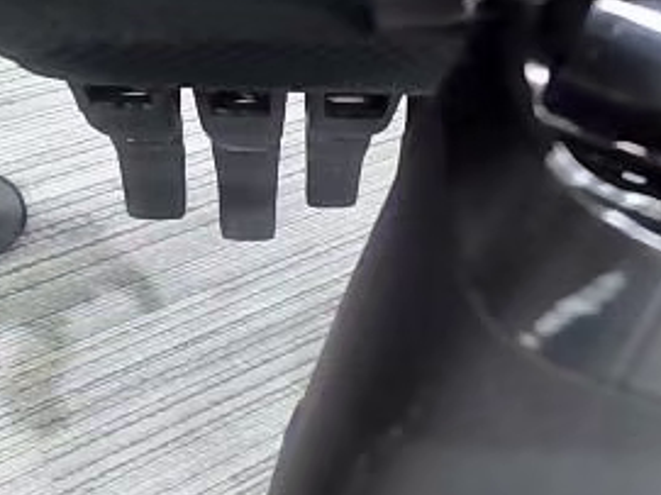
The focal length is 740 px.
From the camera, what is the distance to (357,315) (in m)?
0.100

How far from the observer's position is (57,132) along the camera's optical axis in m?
0.591

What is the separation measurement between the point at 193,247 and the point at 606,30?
23.16 inches

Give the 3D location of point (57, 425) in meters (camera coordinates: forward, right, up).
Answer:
(0.601, -0.220, -0.144)

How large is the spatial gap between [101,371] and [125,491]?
0.104 meters

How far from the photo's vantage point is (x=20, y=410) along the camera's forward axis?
59.0 cm

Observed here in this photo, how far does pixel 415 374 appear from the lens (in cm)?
8.9

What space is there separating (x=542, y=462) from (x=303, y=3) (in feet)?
0.185

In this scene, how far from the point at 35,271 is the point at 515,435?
1.858 feet

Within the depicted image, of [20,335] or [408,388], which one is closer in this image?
[408,388]

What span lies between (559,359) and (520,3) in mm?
37

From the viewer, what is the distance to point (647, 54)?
7.0cm

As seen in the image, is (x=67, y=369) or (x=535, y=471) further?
(x=67, y=369)

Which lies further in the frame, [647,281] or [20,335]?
[20,335]

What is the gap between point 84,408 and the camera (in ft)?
1.998

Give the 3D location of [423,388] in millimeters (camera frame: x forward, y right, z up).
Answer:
(88, 11, -17)

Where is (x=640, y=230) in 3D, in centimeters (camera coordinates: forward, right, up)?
(7.2, 3.0, 0.2)

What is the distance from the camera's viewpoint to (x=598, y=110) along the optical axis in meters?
0.076

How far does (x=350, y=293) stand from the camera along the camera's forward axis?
10.6cm

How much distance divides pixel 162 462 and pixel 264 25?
61.7 cm

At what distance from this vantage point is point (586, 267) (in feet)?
0.242
